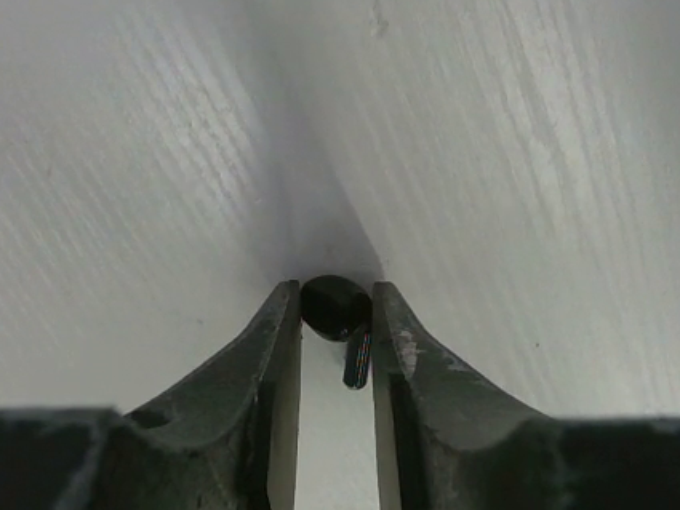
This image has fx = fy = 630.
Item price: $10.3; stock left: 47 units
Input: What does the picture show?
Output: Two dark gripper fingers hold a small black object with a rounded top and a short stem, over a pale, streaked surface.
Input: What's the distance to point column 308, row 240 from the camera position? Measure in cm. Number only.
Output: 14.6
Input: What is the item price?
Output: $10.3
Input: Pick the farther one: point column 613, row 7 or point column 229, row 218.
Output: point column 229, row 218
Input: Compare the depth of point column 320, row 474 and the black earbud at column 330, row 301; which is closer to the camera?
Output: black earbud at column 330, row 301
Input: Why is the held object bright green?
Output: It isn't green; the held object is black.
